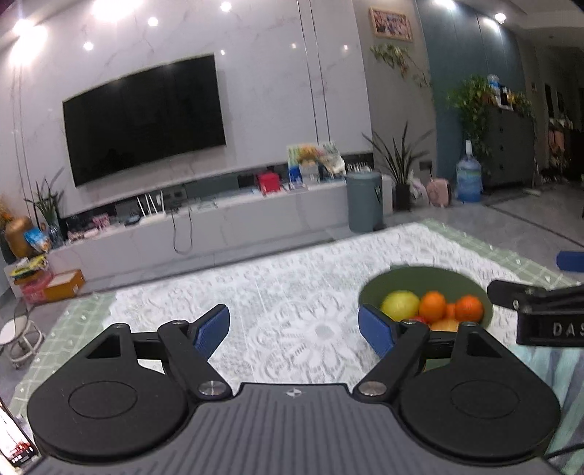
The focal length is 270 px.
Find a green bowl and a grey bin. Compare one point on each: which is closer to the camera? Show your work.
Green bowl: at (418, 279), depth: about 40.6 cm
Grey bin: at (364, 187), depth: about 170.5 cm
Comparison: 40.6 < 170.5
Closer: green bowl
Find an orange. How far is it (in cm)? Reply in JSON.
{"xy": [433, 304], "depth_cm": 33.8}
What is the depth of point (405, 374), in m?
0.067
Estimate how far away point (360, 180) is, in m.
1.692
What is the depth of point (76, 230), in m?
1.721
